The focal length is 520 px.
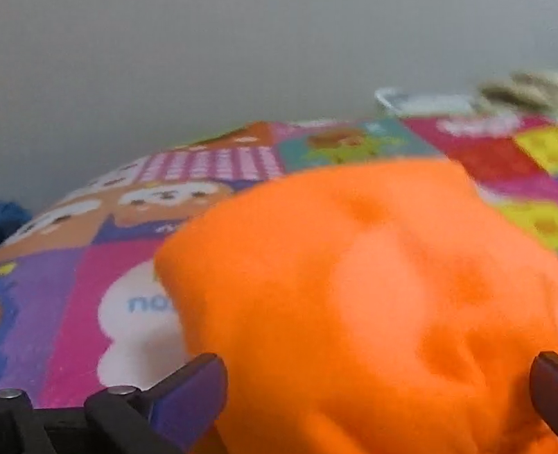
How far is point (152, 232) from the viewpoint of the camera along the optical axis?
0.408 metres

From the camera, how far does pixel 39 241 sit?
1.311 ft

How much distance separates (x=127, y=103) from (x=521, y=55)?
2.723ft

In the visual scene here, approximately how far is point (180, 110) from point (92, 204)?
0.440 meters

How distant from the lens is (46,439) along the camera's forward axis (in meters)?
0.079

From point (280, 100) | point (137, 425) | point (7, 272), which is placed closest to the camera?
point (137, 425)

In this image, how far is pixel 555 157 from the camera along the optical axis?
21.19 inches

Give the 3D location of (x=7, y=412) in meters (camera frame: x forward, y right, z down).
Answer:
(0.088, -0.054, 0.035)

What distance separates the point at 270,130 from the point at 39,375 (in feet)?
2.034

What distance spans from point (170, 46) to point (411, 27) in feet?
1.507

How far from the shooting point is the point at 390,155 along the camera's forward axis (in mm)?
628

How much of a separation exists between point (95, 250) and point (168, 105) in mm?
555

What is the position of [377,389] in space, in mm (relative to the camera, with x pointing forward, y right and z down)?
(110, 21, 36)

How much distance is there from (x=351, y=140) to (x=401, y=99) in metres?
0.221

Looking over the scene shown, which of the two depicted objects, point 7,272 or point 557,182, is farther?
point 557,182

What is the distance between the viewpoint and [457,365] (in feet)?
0.375

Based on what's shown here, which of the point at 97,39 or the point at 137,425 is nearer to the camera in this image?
the point at 137,425

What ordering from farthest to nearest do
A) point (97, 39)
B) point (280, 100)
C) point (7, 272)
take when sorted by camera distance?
point (280, 100)
point (97, 39)
point (7, 272)

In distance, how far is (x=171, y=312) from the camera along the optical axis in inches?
12.13

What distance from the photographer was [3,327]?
28.9 centimetres

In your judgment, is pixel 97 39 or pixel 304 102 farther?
pixel 304 102

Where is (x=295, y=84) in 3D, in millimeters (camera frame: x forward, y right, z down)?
(933, 26, -259)

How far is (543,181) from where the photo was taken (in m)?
0.498
